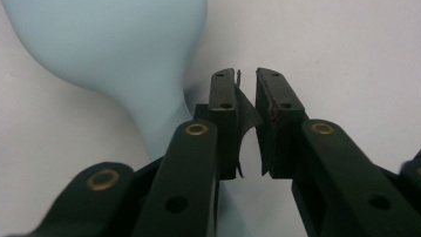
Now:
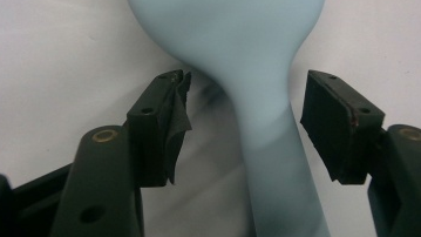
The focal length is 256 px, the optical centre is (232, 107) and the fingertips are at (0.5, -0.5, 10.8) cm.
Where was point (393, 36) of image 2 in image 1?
[299, 31]
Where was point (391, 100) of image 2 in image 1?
[304, 91]
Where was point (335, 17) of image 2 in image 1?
[242, 21]
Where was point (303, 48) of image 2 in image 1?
[208, 55]
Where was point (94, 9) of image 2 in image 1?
[10, 48]
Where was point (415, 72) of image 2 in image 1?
[325, 61]
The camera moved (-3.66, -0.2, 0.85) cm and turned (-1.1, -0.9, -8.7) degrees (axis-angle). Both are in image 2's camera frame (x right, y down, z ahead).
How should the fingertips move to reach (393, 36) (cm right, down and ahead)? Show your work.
Same point in image 1: (299, 31)
Lens distortion: small
Corrected for the turn = (299, 31) rotated by (1.1, 0.9, 8.7) degrees = (315, 37)
Shift in x = 315 - 393 = -78 px
Pixels from centre = 315 - 232 = 83 px
Depth = (focal length * move right - pixels from centre * move ahead) / shift = (256 * (-3.66) - 83 * 0.85) / (-78) = (-936.96 - 70.55) / (-78) = -1007.51 / (-78) = 12.9 cm
Right of the camera = (x - centre x) * depth / focal length = (393 - 232) * 12.9 / 256 = 8.1 cm
Down from the camera = (y - centre y) * depth / focal length = (36 - 107) * 12.9 / 256 = -3.6 cm
Offset = (right, down, depth) - fingertips = (8.1, -3.6, 12.9) - (0.5, -0.5, 10.8) = (7.6, -3.1, 2.1) cm
Between the fingers? no
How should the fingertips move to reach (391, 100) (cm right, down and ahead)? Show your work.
Same point in image 1: (304, 91)
Lens distortion: small
Corrected for the turn = (304, 91) rotated by (1.1, 0.9, 8.7) degrees = (310, 97)
Shift in x = 310 - 391 = -81 px
Pixels from centre = 310 - 232 = 78 px
Depth = (focal length * move right - pixels from centre * move ahead) / shift = (256 * (-3.66) - 78 * 0.85) / (-81) = (-936.96 - 66.3) / (-81) = -1003.26 / (-81) = 12.4 cm
Right of the camera = (x - centre x) * depth / focal length = (391 - 232) * 12.4 / 256 = 7.7 cm
Down from the camera = (y - centre y) * depth / focal length = (100 - 107) * 12.4 / 256 = -0.3 cm
Offset = (right, down, depth) - fingertips = (7.7, -0.3, 12.4) - (0.5, -0.5, 10.8) = (7.2, 0.2, 1.6) cm
Between the fingers? no
